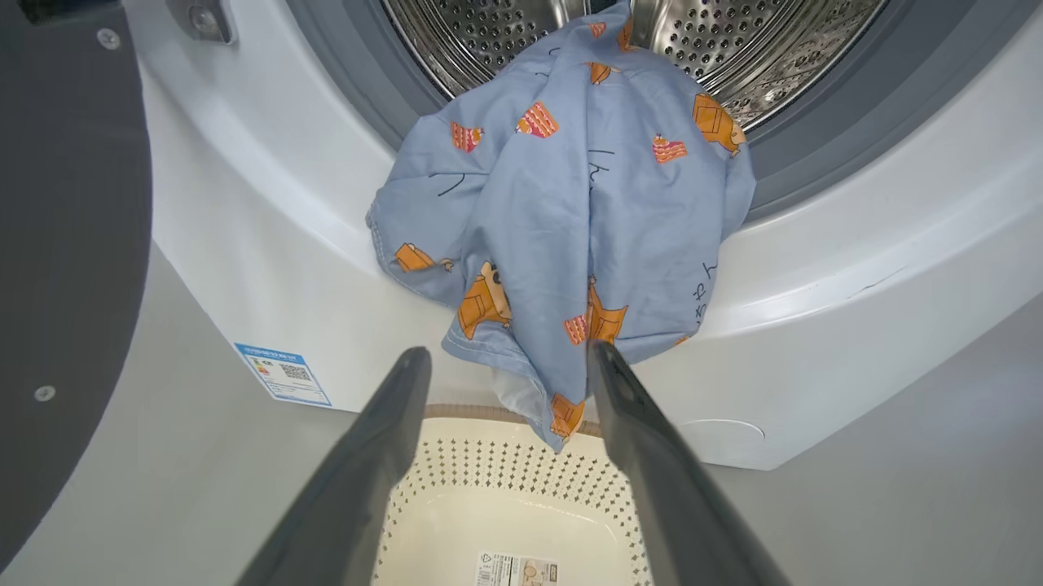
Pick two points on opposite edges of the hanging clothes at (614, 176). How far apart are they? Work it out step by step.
Physical size ≈ 20.4 cm
Opposite edges: (456, 313), (709, 95)
Size in the image = √((709 − 456)² + (313 − 95)²) = 334 px
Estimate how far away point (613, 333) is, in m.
0.233
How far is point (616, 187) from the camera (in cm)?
20.5
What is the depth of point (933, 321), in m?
0.248
